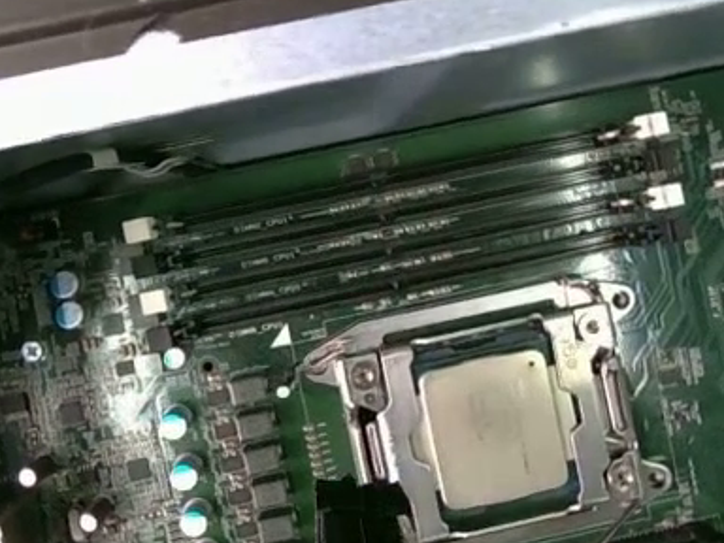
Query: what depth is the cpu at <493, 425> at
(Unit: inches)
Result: Measured from the camera, the cpu at <493, 425> is 8.8 inches away.
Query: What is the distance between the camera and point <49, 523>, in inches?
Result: In this image, the depth of point <49, 523> is roughly 8.7 inches.
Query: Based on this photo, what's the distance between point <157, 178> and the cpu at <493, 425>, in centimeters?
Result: The vector from point <157, 178> to the cpu at <493, 425> has a length of 12.2 centimeters.
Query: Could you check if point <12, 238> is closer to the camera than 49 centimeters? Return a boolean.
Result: True
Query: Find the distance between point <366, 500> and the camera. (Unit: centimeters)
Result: From the viewpoint of this photo, point <366, 500> is 14.1 centimeters away.
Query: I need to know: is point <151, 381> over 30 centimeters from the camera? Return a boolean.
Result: False
